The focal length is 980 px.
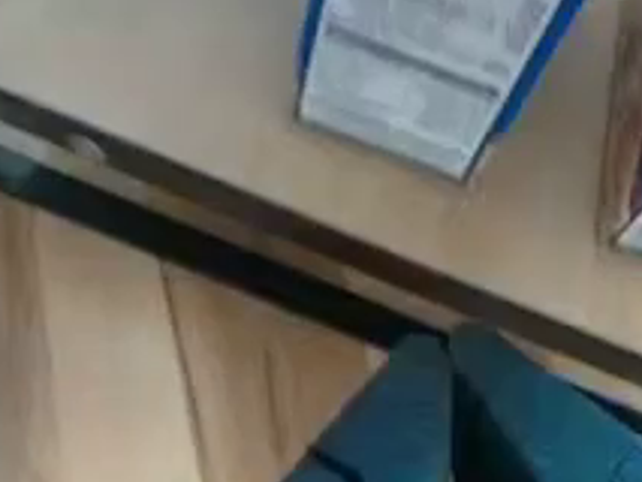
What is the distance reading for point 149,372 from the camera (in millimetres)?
227

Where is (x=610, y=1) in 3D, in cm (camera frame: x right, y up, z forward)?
(7.2, 6.0, 24.0)

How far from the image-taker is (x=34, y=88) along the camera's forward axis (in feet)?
0.663

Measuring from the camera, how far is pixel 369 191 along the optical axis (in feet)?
0.668

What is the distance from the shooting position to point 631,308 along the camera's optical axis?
0.658 ft

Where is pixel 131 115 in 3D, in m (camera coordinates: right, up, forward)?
(-0.039, 0.026, 0.202)

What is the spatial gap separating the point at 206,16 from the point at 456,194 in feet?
0.223

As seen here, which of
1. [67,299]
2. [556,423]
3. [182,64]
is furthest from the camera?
[67,299]

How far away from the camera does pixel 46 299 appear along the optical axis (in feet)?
0.756

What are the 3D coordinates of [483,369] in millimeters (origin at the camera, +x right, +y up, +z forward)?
(15, -12, 91)

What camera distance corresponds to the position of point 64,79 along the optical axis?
20.4 cm

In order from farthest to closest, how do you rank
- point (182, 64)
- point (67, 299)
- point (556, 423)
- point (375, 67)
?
point (67, 299), point (182, 64), point (375, 67), point (556, 423)

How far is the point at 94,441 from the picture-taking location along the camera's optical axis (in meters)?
0.219

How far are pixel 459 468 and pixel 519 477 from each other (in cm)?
1.5

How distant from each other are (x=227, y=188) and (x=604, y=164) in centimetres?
8.3

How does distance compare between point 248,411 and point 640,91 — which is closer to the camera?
point 640,91

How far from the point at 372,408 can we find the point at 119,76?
0.141 metres

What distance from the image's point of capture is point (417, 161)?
208 mm

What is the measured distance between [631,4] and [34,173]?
150 millimetres

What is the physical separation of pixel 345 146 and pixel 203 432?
7.2cm

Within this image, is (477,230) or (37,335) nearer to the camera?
(477,230)

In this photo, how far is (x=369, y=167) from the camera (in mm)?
206

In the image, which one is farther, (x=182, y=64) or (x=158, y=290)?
(x=158, y=290)
